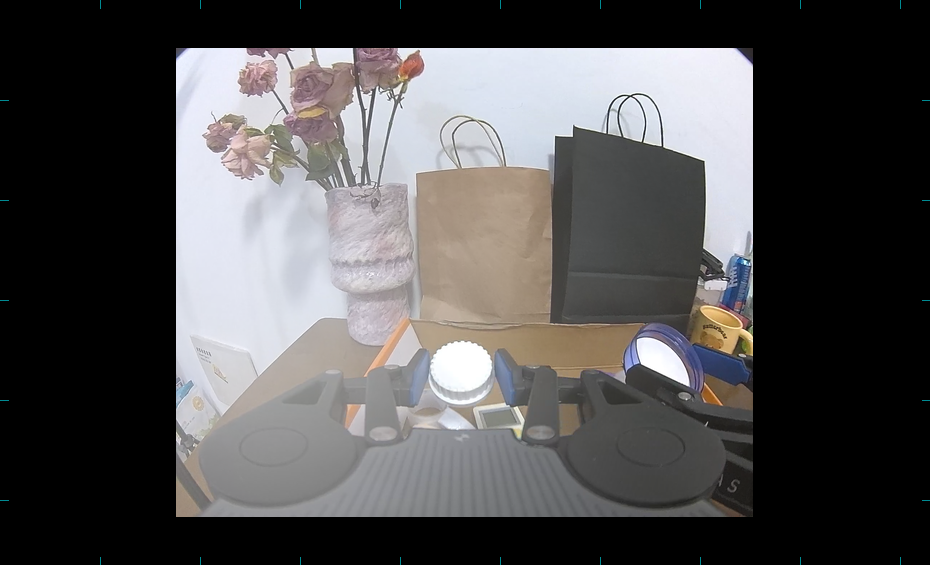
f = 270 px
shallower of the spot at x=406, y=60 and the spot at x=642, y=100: the spot at x=406, y=60
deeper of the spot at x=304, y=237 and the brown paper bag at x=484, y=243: the spot at x=304, y=237
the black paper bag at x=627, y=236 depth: 12.5 inches
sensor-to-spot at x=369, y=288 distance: 13.8 inches
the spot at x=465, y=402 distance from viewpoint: 5.0 inches
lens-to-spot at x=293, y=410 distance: 2.4 inches
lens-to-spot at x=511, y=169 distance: 13.9 inches
